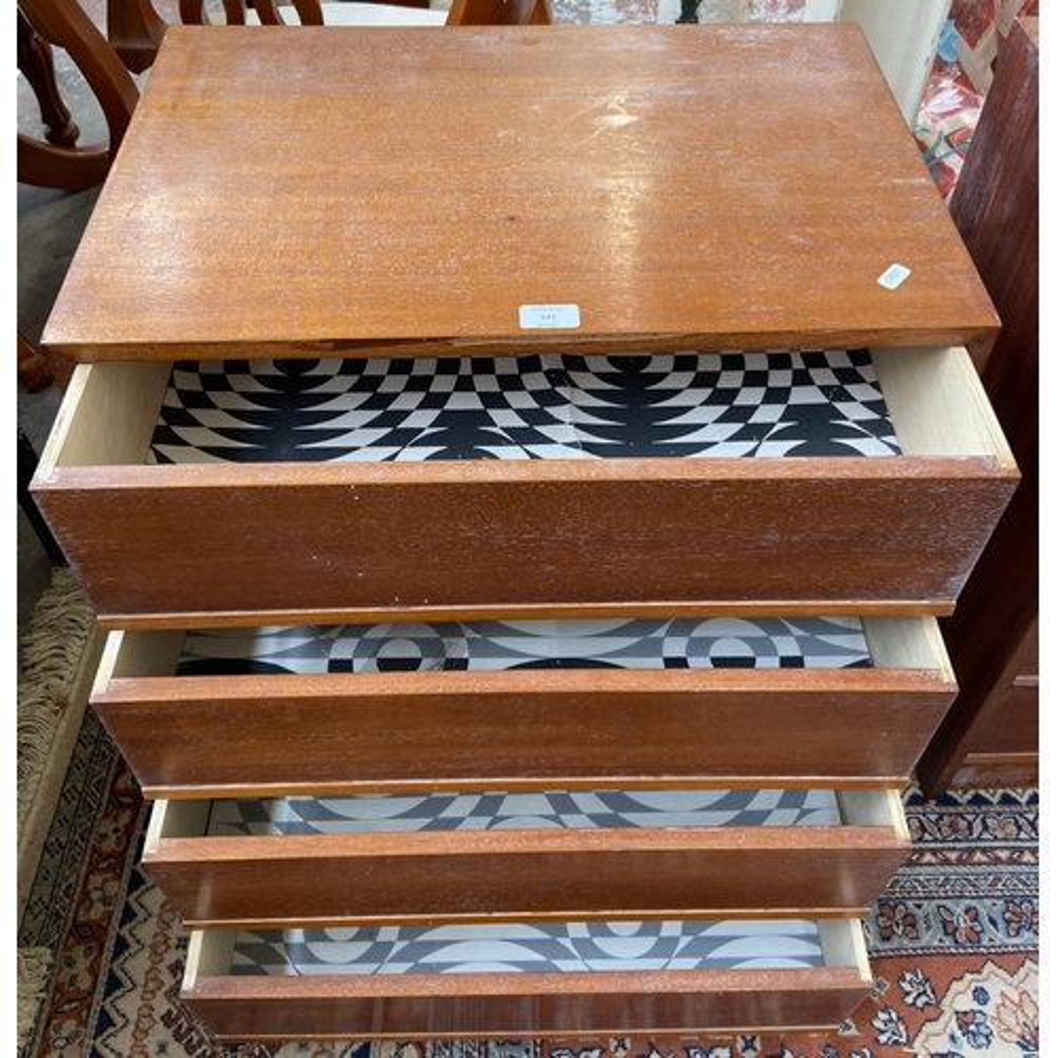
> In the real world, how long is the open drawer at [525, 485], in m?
0.75 metres
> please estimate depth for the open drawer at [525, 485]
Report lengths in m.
1.21 metres
